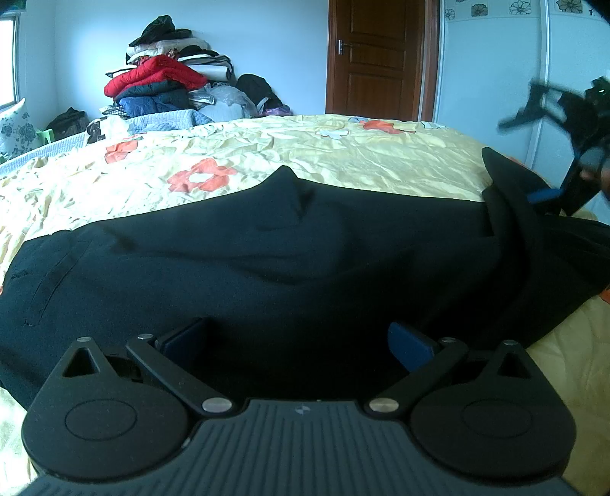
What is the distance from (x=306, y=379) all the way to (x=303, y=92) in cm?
248.6

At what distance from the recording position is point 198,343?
12.1 centimetres

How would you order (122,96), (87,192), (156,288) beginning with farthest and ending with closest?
(122,96) → (87,192) → (156,288)

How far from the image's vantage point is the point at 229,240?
0.653 ft

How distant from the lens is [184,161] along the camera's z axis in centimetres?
38.9

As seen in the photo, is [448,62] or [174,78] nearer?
[448,62]

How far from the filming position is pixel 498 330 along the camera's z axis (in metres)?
0.131

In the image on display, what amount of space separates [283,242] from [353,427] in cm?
15.5

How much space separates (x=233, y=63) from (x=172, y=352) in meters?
2.478

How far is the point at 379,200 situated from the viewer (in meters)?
0.251

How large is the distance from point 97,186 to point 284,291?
36.8 cm

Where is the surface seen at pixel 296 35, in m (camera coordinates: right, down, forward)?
(-0.043, -1.828, 1.829)

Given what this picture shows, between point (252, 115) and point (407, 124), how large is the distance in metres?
1.542

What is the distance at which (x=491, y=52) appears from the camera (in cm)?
73.3

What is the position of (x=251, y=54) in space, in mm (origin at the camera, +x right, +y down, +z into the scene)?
(-414, -1655, 1881)

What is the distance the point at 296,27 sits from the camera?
5.855ft

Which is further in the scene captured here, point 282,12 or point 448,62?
point 282,12

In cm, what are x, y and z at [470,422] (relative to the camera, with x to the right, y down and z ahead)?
(3.9, 3.8, 4.9)

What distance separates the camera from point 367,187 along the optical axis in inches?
12.13

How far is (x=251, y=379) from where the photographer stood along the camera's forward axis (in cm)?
12.3

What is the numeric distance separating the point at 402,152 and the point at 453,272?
330 mm

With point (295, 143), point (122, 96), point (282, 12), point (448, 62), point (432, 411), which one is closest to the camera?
point (432, 411)

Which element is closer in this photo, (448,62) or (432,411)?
(432,411)
